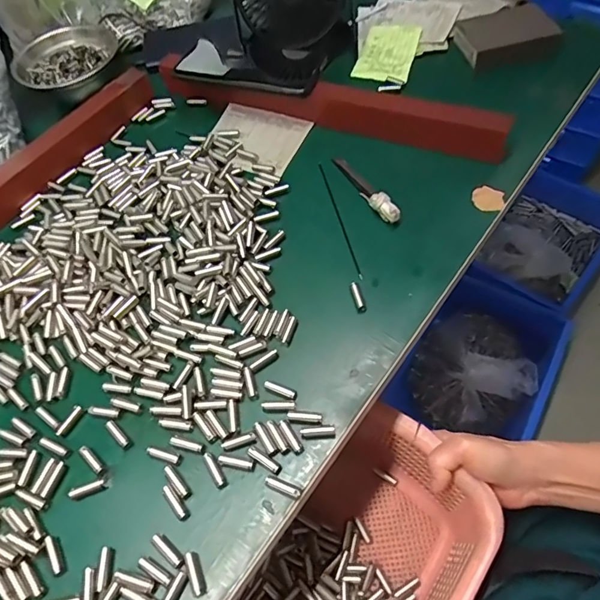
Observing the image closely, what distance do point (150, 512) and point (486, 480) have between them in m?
0.257

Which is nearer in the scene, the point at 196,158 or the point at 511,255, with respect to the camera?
the point at 196,158

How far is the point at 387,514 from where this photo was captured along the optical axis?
0.437 m

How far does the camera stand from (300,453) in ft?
1.089

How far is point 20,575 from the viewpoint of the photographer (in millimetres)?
306

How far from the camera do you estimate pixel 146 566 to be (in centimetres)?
30.1

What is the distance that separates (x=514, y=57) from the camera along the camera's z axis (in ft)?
1.764

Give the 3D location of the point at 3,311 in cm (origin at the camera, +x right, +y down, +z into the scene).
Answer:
(-26.3, 1.0, 41.7)

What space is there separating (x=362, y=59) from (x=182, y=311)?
383 mm

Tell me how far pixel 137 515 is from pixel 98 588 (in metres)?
0.046

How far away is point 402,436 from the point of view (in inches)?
16.26

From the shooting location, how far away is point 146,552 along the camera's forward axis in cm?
31.1

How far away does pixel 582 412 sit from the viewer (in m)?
1.199

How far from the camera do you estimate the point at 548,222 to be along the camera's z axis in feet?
4.118

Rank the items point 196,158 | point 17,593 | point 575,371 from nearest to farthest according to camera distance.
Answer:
point 17,593 → point 196,158 → point 575,371

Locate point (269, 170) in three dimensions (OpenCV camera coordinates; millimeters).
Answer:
(-32, -133, 481)

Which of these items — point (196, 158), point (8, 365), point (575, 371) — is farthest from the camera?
point (575, 371)

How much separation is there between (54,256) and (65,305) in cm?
5.5

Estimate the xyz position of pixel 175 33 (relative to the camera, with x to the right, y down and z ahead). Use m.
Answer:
(-0.167, -0.358, 0.630)

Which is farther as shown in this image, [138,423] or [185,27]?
[185,27]

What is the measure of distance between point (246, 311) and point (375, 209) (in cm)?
15.3

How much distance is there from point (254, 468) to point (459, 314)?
36.40 inches

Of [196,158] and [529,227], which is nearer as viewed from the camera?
[196,158]
